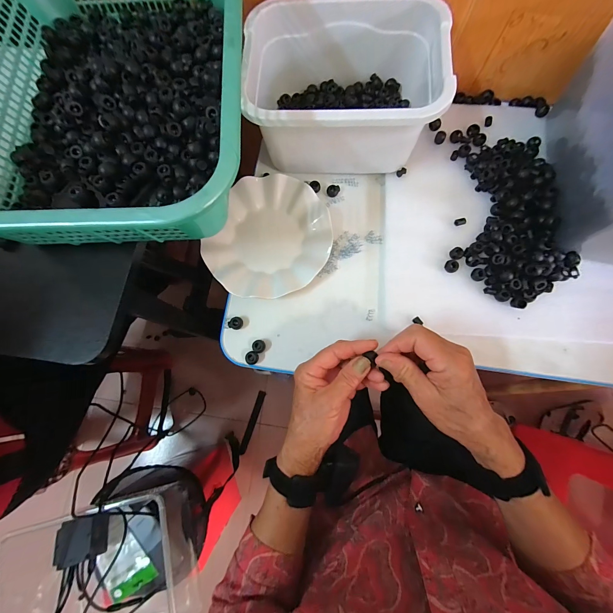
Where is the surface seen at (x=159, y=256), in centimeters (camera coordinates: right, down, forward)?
(-25.3, -8.6, 47.7)

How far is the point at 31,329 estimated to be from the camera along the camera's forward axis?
0.976ft

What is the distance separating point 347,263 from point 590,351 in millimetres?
347

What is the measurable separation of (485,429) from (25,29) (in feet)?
2.202

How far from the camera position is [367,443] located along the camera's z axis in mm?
468

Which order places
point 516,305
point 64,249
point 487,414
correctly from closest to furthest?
point 487,414 < point 64,249 < point 516,305

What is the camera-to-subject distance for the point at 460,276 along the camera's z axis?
38.7 centimetres

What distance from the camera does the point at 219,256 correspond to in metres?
0.394

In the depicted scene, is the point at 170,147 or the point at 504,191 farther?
the point at 504,191

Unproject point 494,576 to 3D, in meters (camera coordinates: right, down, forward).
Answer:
(0.171, 0.245, 0.252)

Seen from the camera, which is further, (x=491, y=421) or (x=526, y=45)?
(x=526, y=45)

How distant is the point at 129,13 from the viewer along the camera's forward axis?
0.363 m

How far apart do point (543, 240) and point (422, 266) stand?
0.156 meters

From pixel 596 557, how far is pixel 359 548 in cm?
21.1

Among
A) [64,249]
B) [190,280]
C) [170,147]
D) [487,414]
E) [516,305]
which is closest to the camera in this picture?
[487,414]

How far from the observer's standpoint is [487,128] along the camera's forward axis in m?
0.440

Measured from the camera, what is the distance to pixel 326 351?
0.999 feet

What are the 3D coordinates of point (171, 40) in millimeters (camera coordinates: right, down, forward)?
(-157, -308, 322)

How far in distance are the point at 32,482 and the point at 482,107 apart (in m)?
1.008

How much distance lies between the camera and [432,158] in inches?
16.78

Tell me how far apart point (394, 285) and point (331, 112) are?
0.225 metres

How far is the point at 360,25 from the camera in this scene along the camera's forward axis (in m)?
0.370

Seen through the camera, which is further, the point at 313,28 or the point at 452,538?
the point at 313,28
